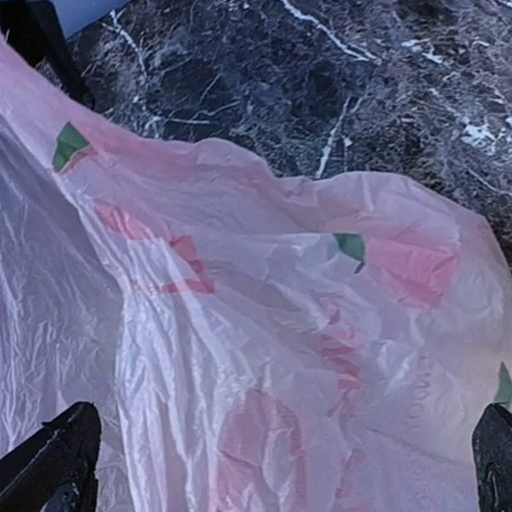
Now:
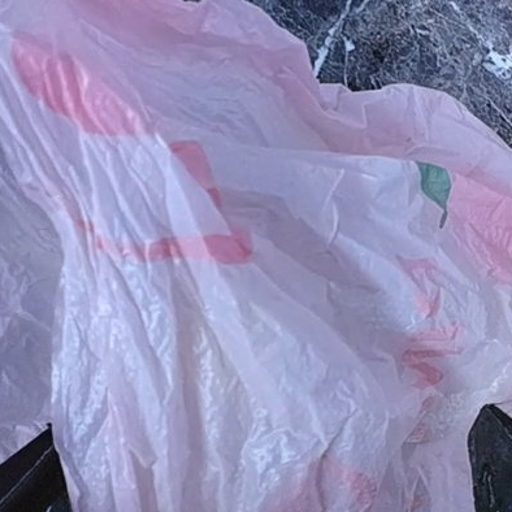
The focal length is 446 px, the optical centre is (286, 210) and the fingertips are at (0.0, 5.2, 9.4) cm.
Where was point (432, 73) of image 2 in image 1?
[416, 154]
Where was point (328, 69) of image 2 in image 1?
[331, 164]
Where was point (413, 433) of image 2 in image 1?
[341, 406]
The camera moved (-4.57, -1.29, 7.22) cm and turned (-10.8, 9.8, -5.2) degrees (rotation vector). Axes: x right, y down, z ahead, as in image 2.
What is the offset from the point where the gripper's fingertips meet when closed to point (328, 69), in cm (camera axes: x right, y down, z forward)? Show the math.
Match in image 1: (331, 164)
Lens distortion: small
Without the rotation = (331, 164) rotated by (10.8, -9.8, 5.2) degrees = (263, 77)
Shift in x = 263 - 328 = -65 px
Pixels from centre = 263 - 286 = -23 px
Depth = (focal length × move right - pixels from centre × move ahead) / shift = (446 × (-4.57) - (-23) × 7.22) / (-65) = (-2038.22 - (-166.06)) / (-65) = -1872.16 / (-65) = 28.8 cm
Right of the camera ≈ 2.8 cm
Down from the camera ≈ -9.4 cm
From the fingertips = (right, down, depth) - fingertips = (2.8, -9.4, 28.8) - (0.0, 5.2, 9.4) = (2.8, -14.6, 19.4) cm
Between the fingers? no
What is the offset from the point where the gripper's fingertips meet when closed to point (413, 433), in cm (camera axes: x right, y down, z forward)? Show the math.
Match in image 1: (341, 406)
Lens distortion: large, but it mostly cancels out here
Without the rotation = (341, 406) rotated by (10.8, -9.8, 5.2) degrees = (250, 312)
Shift in x = 250 - 413 = -163 px
Pixels from centre = 250 - 286 = -36 px
Depth = (focal length × move right - pixels from centre × move ahead) / shift = (446 × (-4.57) - (-36) × 7.22) / (-163) = (-2038.22 - (-259.92)) / (-163) = -1778.3 / (-163) = 10.9 cm
Right of the camera ≈ 3.5 cm
Down from the camera ≈ 6.2 cm
From the fingertips = (right, down, depth) - fingertips = (3.5, 6.2, 10.9) - (0.0, 5.2, 9.4) = (3.5, 1.0, 1.5) cm
Between the fingers? maybe
